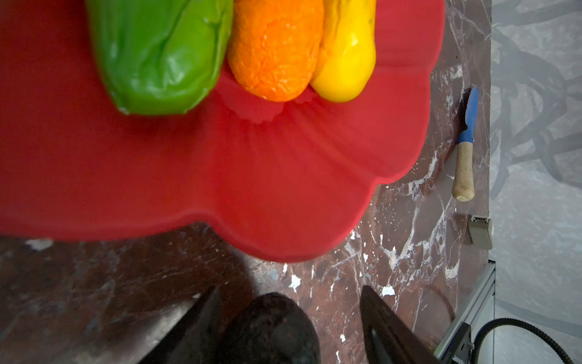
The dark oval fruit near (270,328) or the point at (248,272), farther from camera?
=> The point at (248,272).
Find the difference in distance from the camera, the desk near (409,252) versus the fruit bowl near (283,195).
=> 149 millimeters.
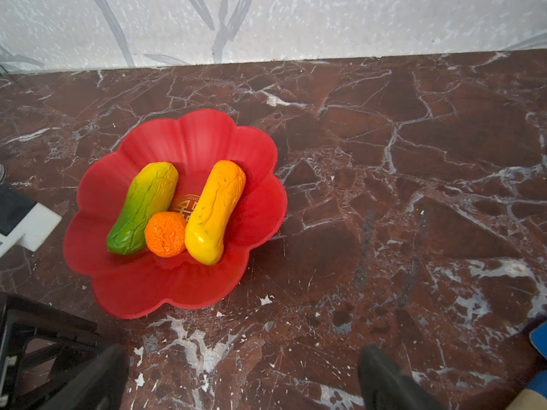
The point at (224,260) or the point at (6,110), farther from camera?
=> The point at (6,110).
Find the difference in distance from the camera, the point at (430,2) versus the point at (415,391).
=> 345 millimeters.
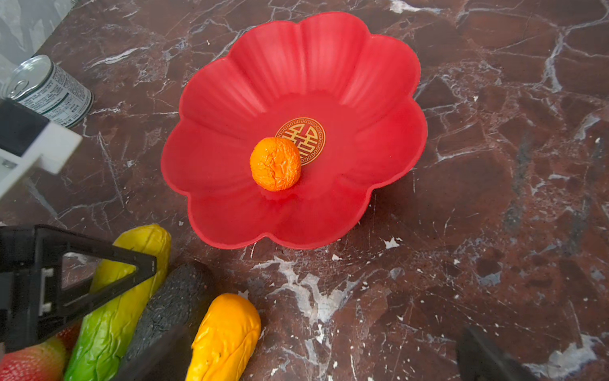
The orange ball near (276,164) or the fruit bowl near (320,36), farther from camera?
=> The fruit bowl.
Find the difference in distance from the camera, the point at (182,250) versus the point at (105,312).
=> 66 millimeters.
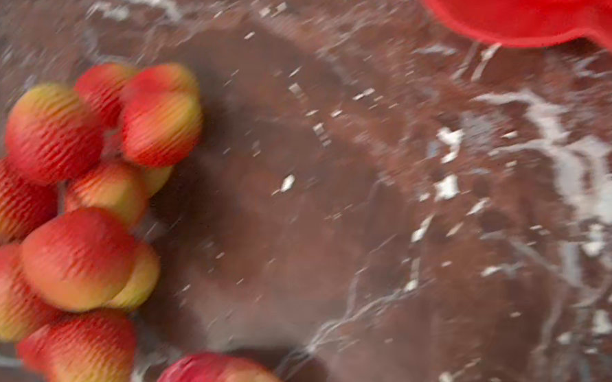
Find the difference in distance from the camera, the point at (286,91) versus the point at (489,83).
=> 42 millimeters.
